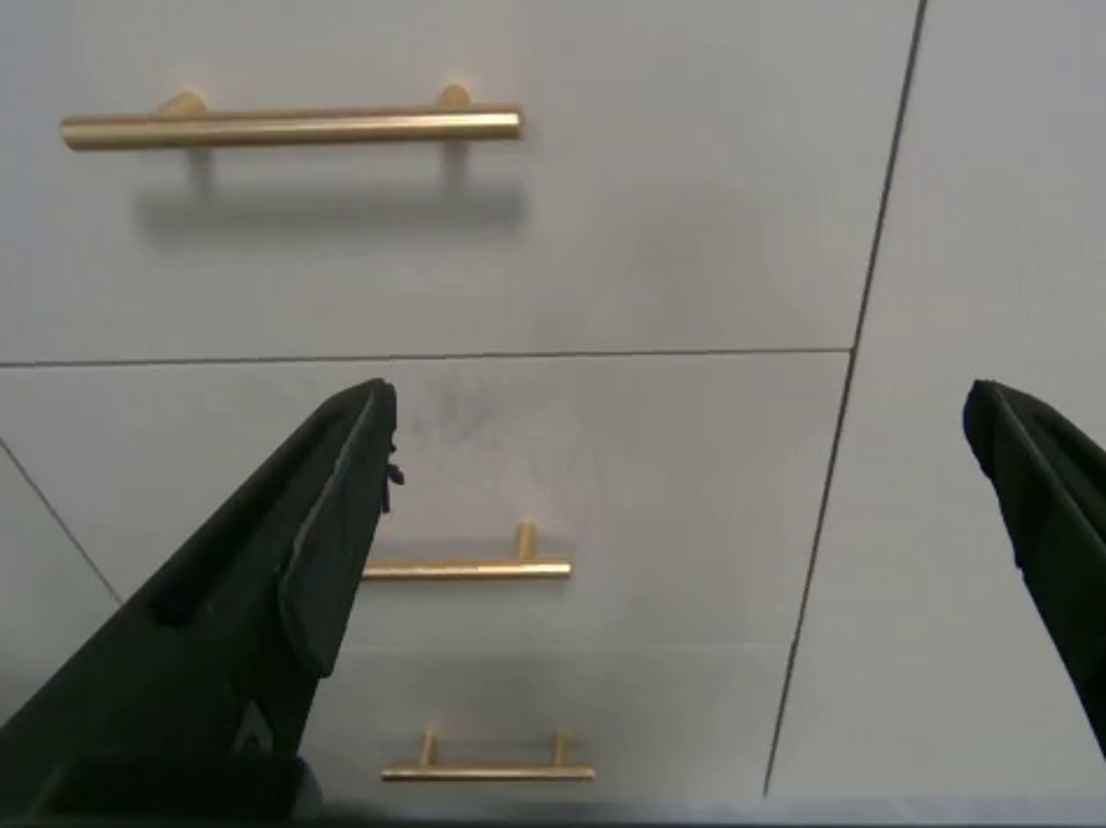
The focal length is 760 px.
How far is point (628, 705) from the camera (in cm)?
56.7
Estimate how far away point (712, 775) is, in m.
0.66
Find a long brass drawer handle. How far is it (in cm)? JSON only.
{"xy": [530, 567], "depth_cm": 42.1}
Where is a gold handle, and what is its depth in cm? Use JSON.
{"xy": [183, 127], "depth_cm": 24.8}
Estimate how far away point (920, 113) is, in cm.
28.3
